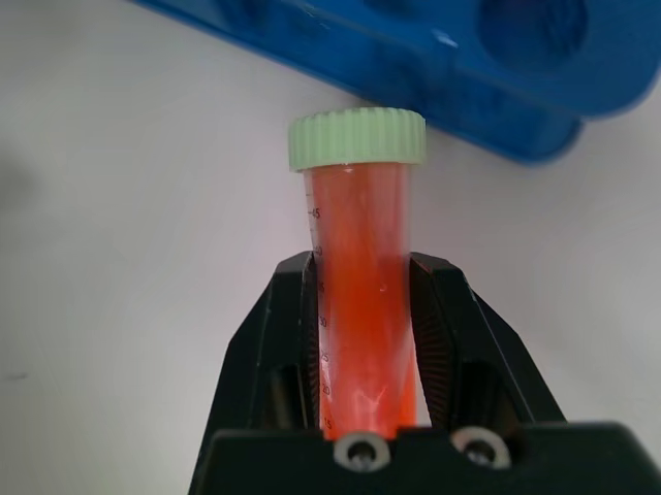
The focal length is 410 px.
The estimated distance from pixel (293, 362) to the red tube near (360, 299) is 3.3 cm.
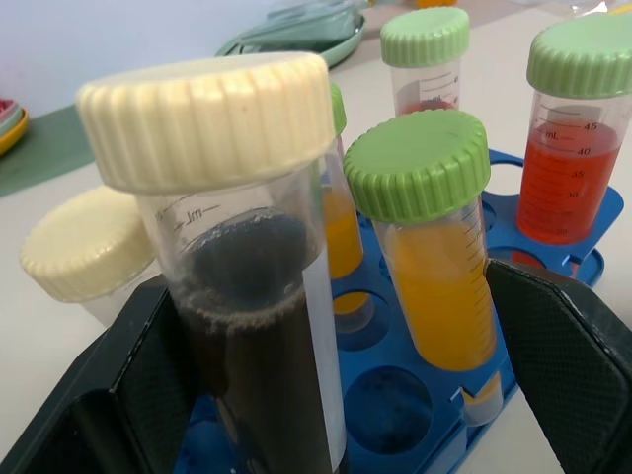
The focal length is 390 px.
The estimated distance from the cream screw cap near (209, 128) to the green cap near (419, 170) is 5.2 cm.
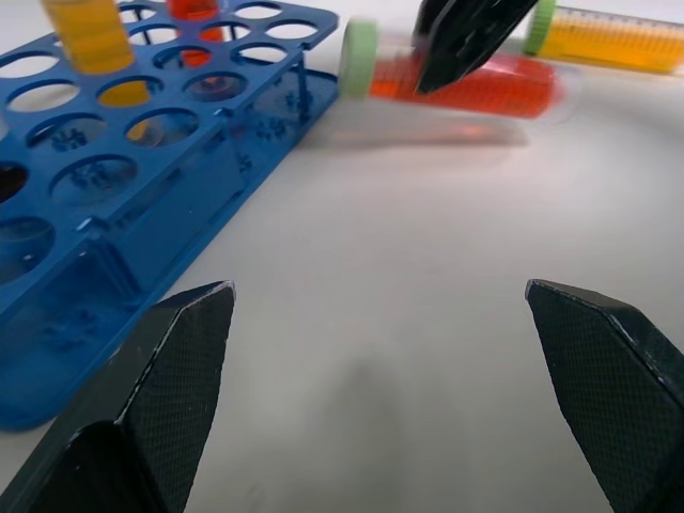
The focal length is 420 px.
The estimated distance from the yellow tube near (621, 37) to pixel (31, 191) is 34.5 cm.
